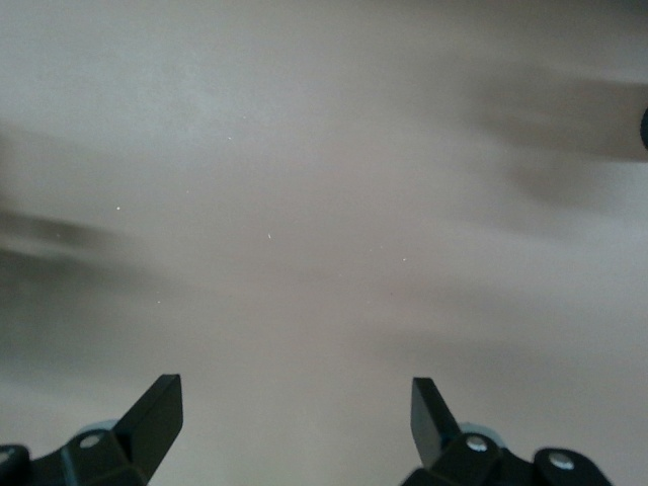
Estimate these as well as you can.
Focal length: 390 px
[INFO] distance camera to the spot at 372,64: 50.8 centimeters.
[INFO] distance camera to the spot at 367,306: 56.3 centimeters.
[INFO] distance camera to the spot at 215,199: 55.0 centimeters.
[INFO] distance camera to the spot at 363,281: 55.7 centimeters.
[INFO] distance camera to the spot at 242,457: 61.7 centimeters.
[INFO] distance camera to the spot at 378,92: 51.3 centimeters.
